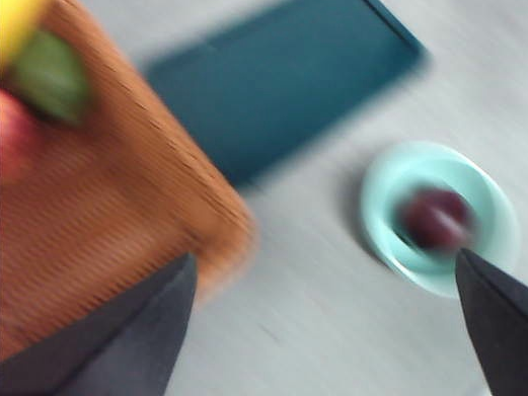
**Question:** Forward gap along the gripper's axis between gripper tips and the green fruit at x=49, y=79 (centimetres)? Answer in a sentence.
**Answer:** Only counting the approach direction, the green fruit at x=49, y=79 is forward of the fingertip plane by 23.8 centimetres.

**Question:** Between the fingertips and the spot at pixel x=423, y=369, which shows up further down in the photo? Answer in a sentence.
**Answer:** The spot at pixel x=423, y=369 is further down in the photo.

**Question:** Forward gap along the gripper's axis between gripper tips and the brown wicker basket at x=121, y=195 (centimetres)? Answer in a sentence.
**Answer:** Only counting the approach direction, the brown wicker basket at x=121, y=195 is forward of the fingertip plane by 23.0 centimetres.

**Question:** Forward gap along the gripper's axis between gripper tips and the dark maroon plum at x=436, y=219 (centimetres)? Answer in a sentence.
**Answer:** Only counting the approach direction, the dark maroon plum at x=436, y=219 is forward of the fingertip plane by 22.7 centimetres.

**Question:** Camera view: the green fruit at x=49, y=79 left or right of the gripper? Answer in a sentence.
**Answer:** To line up with the green fruit at x=49, y=79, the gripper must shift left.

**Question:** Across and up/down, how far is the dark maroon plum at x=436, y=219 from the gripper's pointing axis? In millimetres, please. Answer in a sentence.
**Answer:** The alignment correction needed for the dark maroon plum at x=436, y=219 in the gripper frame is 87 millimetres to the right and 110 millimetres down.

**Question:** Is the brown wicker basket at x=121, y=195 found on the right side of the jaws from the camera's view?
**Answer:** No.

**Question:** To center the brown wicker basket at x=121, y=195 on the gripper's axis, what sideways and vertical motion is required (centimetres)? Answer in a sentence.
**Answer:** Aligning the claw with the brown wicker basket at x=121, y=195 in the tool frame takes 16.7 centimetres to the left and 9.1 centimetres down.

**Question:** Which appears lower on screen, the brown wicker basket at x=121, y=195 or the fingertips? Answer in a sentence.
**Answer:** In the camera image, the fingertips appear lower than the brown wicker basket at x=121, y=195.

